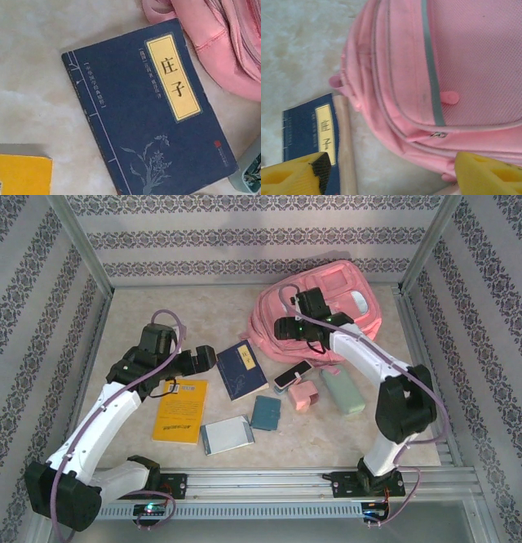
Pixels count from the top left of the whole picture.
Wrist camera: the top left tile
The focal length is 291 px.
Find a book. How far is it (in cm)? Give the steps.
Position in the image: (145, 125)
Endpoints: (94, 139), (205, 94)
Span in the image = √((205 - 94)² + (139 - 94)²) = 120 px
True span ≈ 13.2 cm
Depth = focal length × true span / span in the image = 291 × 13.2 / 120 = 32.0 cm
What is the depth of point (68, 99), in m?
0.291
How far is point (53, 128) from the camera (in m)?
0.280
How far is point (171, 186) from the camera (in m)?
0.307
